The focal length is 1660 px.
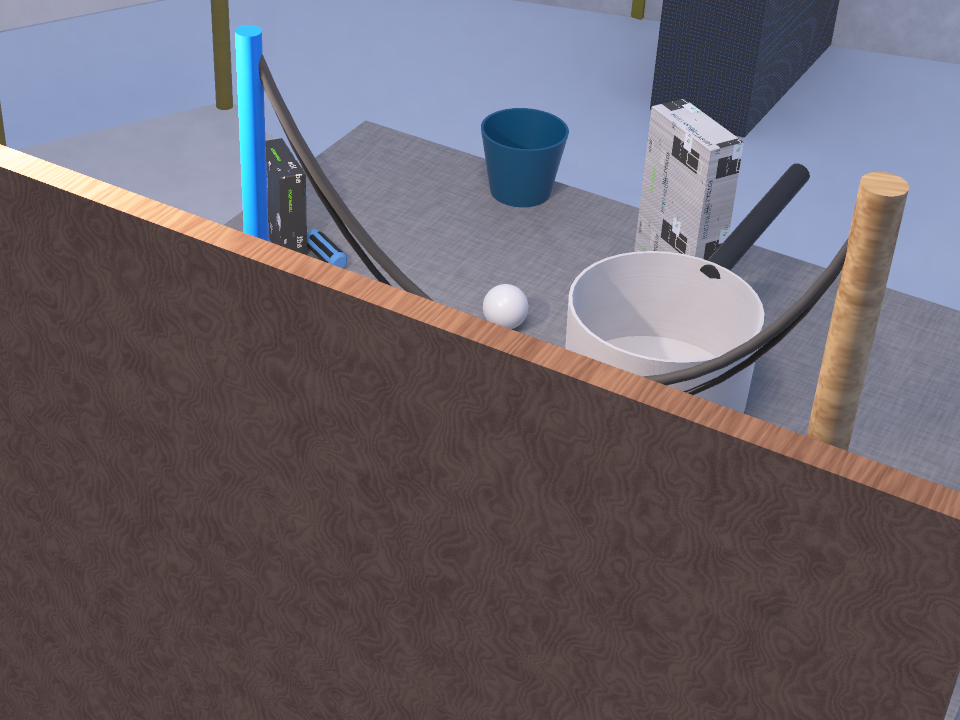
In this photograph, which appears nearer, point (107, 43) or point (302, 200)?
point (302, 200)

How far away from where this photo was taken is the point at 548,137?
176.2 cm

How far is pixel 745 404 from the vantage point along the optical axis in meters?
1.476

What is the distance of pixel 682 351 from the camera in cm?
154.3

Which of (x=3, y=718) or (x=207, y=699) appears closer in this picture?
(x=207, y=699)

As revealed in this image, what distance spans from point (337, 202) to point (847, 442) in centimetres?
37.0

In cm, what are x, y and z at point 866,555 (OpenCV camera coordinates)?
(19.1, 9.7, 82.0)

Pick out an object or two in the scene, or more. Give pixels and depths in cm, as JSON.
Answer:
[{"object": "box", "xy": [687, 182], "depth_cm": 156.9}, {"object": "cup", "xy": [523, 167], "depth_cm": 170.5}]

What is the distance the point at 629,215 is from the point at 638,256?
241 mm

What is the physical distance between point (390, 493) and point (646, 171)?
73.5 centimetres

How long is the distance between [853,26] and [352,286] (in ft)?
11.087

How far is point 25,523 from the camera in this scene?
1187 millimetres

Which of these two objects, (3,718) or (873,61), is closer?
(3,718)

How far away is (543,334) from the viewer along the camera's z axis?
156.2 cm

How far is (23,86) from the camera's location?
3.727 metres

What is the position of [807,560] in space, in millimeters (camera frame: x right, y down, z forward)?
(166, 101, 841)

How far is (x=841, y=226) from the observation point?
340.9cm

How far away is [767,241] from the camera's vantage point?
334.9 cm
